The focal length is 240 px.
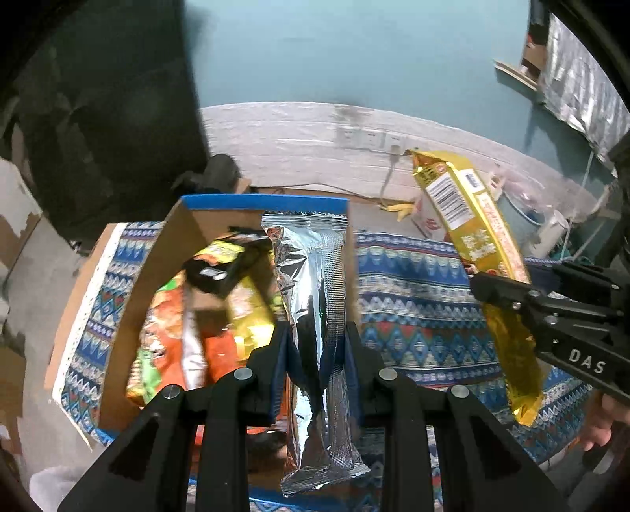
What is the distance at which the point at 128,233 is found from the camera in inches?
14.95

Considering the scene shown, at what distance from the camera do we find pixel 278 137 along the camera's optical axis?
0.790m

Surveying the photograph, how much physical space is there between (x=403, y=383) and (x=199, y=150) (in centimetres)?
95.1

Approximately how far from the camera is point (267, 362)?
8.7cm

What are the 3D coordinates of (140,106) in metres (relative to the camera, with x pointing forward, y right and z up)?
(0.407, -0.455, 0.421)

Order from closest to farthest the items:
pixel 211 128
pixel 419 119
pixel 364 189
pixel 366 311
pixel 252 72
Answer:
pixel 366 311
pixel 252 72
pixel 419 119
pixel 211 128
pixel 364 189

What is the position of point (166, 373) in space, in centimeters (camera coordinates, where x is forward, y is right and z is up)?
(16.2, -12.3, -9.1)

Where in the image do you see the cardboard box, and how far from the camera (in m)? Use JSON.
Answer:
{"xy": [165, 252], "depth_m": 0.260}

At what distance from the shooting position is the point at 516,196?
626 millimetres

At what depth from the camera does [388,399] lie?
2.72 inches

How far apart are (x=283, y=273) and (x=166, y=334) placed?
5.66 inches

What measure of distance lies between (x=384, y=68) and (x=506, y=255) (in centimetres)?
74.4

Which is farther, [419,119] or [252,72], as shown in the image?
[419,119]

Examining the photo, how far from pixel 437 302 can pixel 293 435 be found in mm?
299

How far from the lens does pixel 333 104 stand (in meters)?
0.669

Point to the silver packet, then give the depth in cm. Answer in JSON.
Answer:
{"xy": [315, 299], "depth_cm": 10.8}

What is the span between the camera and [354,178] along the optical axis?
906 mm

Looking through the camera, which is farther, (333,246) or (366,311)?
(366,311)

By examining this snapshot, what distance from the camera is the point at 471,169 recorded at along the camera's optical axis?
127 millimetres
